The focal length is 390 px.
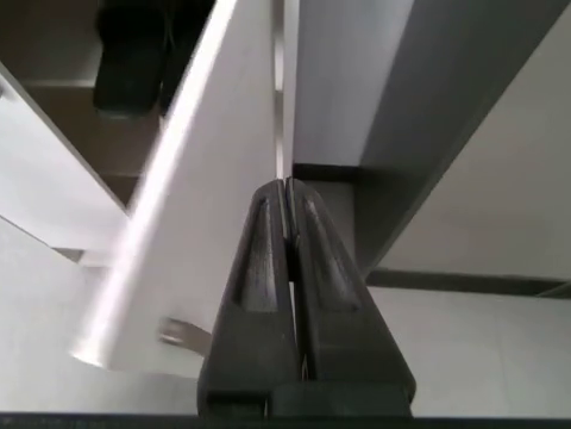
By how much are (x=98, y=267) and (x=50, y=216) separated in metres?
0.272

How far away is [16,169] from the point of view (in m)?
0.556

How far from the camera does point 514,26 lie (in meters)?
0.325

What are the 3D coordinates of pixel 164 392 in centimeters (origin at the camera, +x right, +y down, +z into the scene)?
(-27.6, 40.3, 85.5)

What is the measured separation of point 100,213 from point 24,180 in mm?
141

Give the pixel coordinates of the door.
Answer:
[189, 204]

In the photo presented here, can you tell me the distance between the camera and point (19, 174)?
56.8 centimetres

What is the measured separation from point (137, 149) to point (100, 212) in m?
0.135

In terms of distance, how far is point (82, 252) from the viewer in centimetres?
98.4

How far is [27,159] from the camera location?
52.2cm

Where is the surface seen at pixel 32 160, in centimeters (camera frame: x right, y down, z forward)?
(-36.4, -7.8, 52.5)

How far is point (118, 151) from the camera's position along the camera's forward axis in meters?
0.697

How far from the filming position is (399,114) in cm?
67.7

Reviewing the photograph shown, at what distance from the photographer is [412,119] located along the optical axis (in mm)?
597

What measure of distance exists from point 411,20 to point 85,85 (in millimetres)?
499
